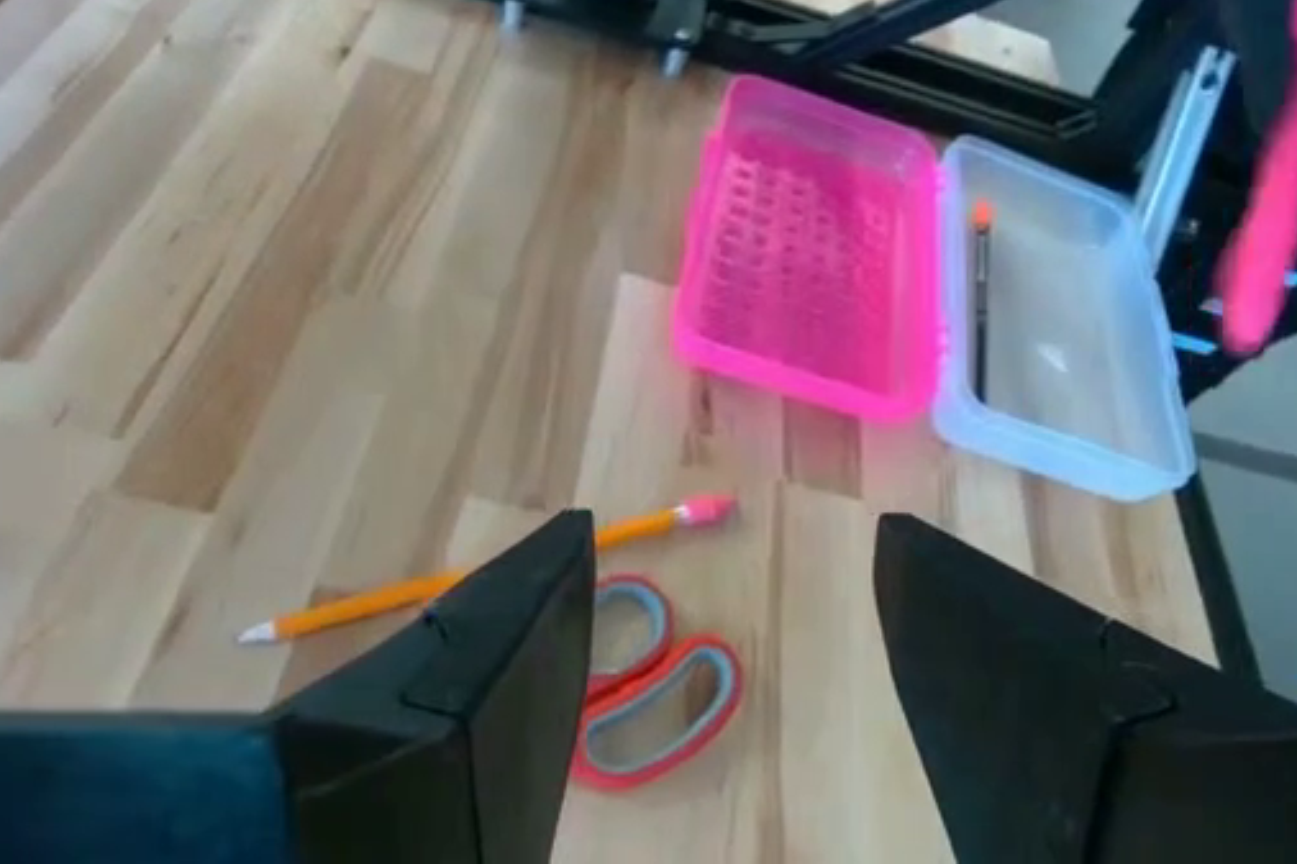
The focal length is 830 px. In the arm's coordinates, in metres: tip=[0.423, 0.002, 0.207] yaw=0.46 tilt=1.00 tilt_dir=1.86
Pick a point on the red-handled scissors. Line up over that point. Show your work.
Red-handled scissors: at (649, 685)
Where the gripper would land: (550, 835)
Error right in the picture ≈ 0.032 m
Error up in the picture ≈ 0.051 m
Picture right, in the arm's axes = (cos(yaw), sin(yaw)) = (cos(0.46), sin(0.46)) = (0.896, 0.444)
Picture up, in the arm's axes = (-sin(yaw), cos(yaw)) = (-0.444, 0.896)
Move = error right · picture right + error up · picture up = 0.032 · (0.896, 0.444) + 0.051 · (-0.444, 0.896) = (0.006, 0.060) m
Target = tip + move = (0.423, 0.002) + (0.006, 0.060) = (0.429, 0.062) m
Distance to move = √(0.006² + 0.060²) = 0.060 m
Already lined up (within 0.02 m)? 0.060 ≥ 0.02, so no
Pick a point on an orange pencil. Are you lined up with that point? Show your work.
Orange pencil: at (383, 601)
Where the gripper would land: (550, 835)
Error right in the picture ≈ -0.070 m
Error up in the picture ≈ 0.077 m
Picture right, in the arm's axes = (cos(yaw), sin(yaw)) = (cos(0.46), sin(0.46)) = (0.896, 0.444)
Picture up, in the arm's axes = (-sin(yaw), cos(yaw)) = (-0.444, 0.896)
Move = error right · picture right + error up · picture up = -0.070 · (0.896, 0.444) + 0.077 · (-0.444, 0.896) = (-0.097, 0.038) m
Target = tip + move = (0.423, 0.002) + (-0.097, 0.038) = (0.326, 0.040) m
Distance to move = √((-0.097)² + 0.038²) = 0.104 m
Lined up (within 0.02 m)? 0.104 ≥ 0.02, so no
